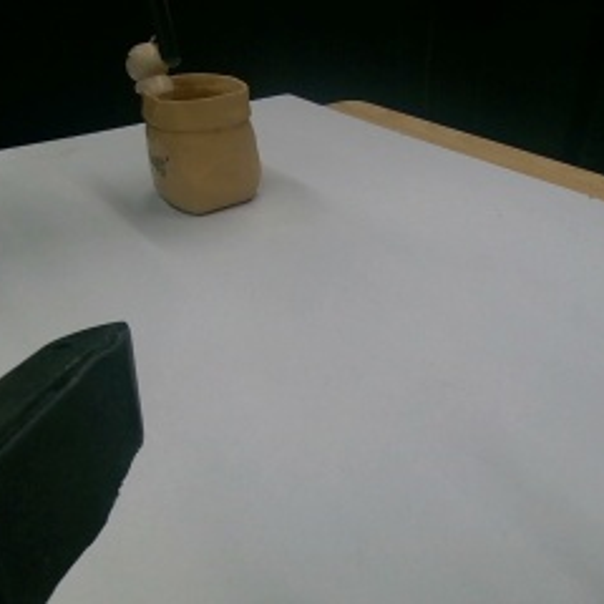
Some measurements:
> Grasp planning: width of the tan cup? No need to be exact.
3 inches
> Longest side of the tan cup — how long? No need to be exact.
4 inches
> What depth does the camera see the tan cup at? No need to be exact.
14 inches
